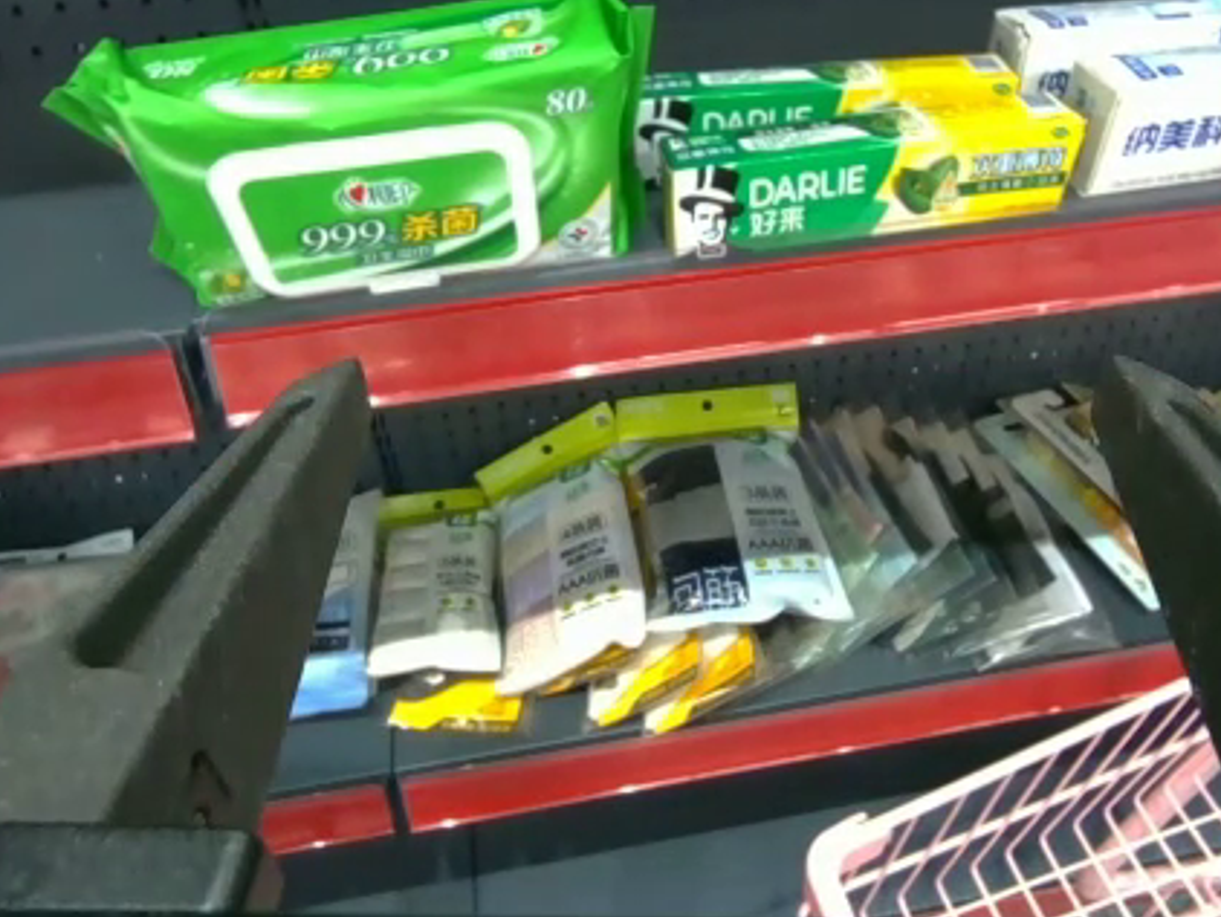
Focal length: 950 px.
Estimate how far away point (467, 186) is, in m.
0.37
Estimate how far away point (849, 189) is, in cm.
42.8
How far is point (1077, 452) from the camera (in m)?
1.04
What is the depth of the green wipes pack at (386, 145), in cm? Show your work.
True size: about 18.6 cm
Endpoints: (139, 178), (632, 113)
Size in the image = sqrt((632 - 139)^2 + (178 - 113)^2) = 497 px
Depth = focal length * true size / size in the image = 950 * 18.6 / 497 = 35.6 cm
